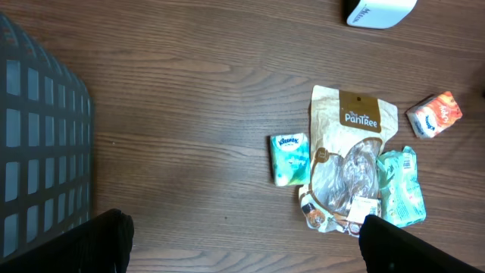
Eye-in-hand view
- Please estimate the real-world length of the teal packet located at 400,188, taking its longest visible dimension. Give it in centimetres. Answer in a sentence.
- A ruler laid along the teal packet located at 400,188 would read about 12.0 cm.
- How wide is the small orange packet located at 434,114, for grasping purposes? Give it in centimetres. Answer in a sentence.
- The small orange packet located at 434,114 has a width of 8.0 cm.
- Does the green tissue packet located at 289,158 stretch wider than 13 cm?
- No
- If you measured straight from the green tissue packet located at 289,158 to the small orange packet located at 434,114 with a ruler, what would you get? Give it in centimetres. Answer in a sentence.
- As the crow flies, the green tissue packet located at 289,158 to the small orange packet located at 434,114 is 26.2 cm.
